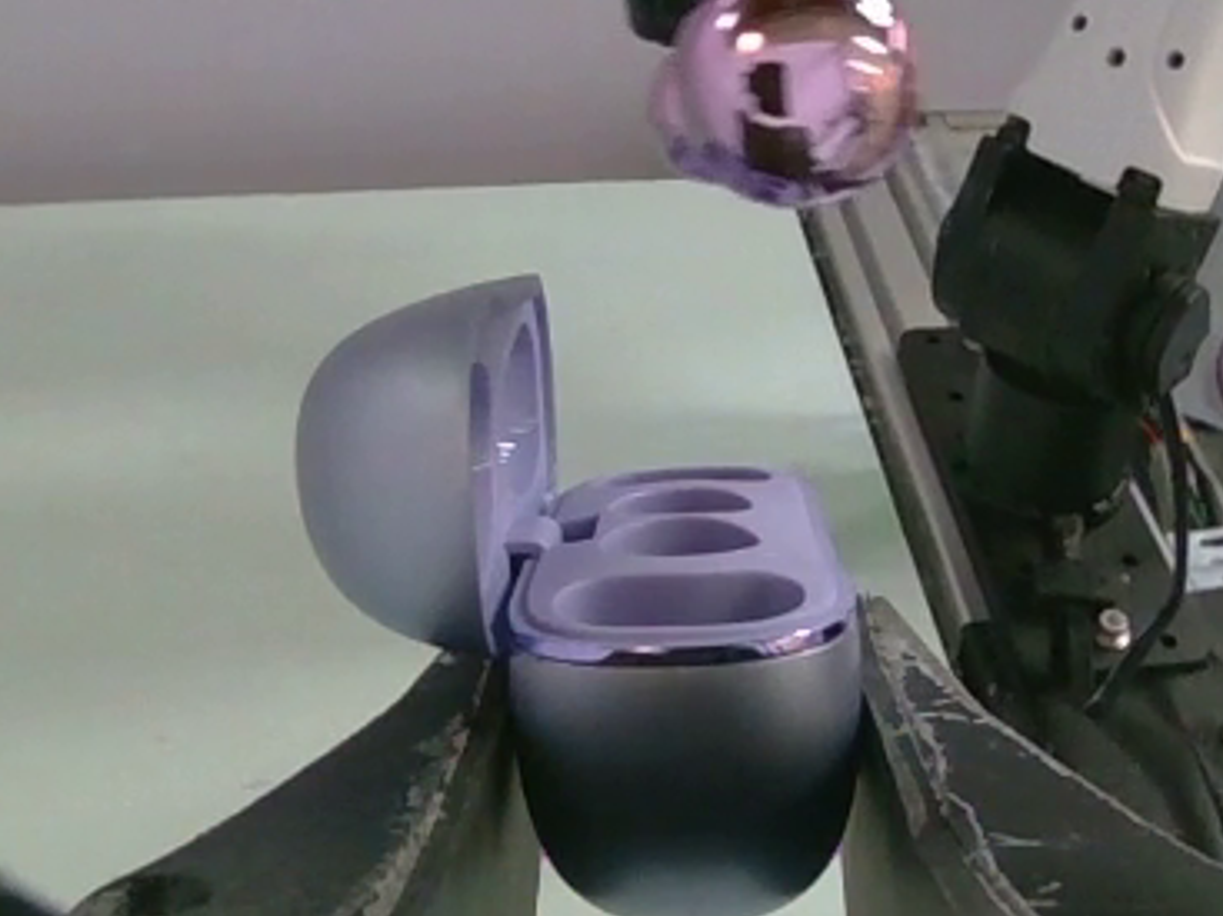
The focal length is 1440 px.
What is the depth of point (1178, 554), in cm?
53.0
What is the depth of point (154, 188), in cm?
76.6
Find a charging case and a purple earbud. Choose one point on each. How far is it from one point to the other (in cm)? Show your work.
Charging case: pixel (654, 594), depth ≈ 11.0 cm
Purple earbud: pixel (784, 94), depth ≈ 10.1 cm
Difference in the image plane ≈ 3.7 cm
Depth difference = 11.0 − 10.1 = 0.9 cm
Total distance = √(difference in the image plane² + depth difference²) = √(3.7² + 0.9²) = 3.8 cm
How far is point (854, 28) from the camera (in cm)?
10.1
